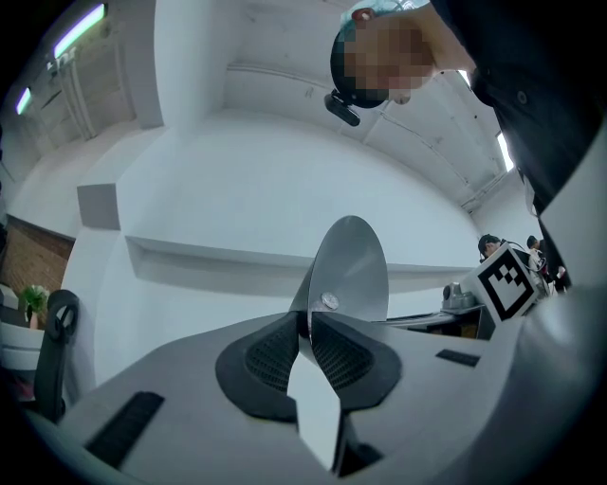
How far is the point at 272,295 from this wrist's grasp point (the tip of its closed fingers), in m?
0.579

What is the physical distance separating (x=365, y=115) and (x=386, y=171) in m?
0.698

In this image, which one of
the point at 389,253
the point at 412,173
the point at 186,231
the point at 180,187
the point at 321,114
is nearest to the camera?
the point at 186,231

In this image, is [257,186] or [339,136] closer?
[257,186]

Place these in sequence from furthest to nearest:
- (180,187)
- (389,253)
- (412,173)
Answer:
(412,173)
(389,253)
(180,187)

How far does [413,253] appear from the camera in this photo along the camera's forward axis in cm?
83.4

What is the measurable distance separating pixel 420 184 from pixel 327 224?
5.943ft

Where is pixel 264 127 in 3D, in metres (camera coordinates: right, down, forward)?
(-0.346, -0.985, 1.014)

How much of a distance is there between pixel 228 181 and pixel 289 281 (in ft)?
1.972

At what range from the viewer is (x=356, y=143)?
1396 millimetres

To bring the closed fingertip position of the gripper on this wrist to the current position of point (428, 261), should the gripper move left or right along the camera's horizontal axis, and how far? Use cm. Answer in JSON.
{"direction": "right", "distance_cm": 89.4}

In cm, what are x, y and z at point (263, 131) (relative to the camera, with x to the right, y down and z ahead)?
(-33.8, -90.8, 97.8)

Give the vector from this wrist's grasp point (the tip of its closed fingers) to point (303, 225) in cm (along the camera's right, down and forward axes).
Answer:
(-1.1, -12.8, 55.5)

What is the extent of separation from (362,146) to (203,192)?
1678 millimetres

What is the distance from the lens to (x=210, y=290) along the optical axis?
0.556 m

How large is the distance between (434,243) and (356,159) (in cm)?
103.5

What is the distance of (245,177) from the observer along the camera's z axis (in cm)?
69.8

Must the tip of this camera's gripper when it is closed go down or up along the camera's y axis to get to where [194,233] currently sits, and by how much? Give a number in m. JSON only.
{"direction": "up", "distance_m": 0.087}

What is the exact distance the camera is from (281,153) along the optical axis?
88.3 cm

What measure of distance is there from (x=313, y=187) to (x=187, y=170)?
730mm

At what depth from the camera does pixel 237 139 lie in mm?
839

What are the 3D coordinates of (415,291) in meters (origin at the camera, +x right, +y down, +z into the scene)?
(0.847, 0.378, 0.901)

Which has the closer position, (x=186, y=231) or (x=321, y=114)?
(x=186, y=231)

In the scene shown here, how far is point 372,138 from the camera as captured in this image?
143.3cm

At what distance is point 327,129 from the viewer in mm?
1361

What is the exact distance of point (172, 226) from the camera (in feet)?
1.550

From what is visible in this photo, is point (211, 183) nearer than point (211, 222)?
No
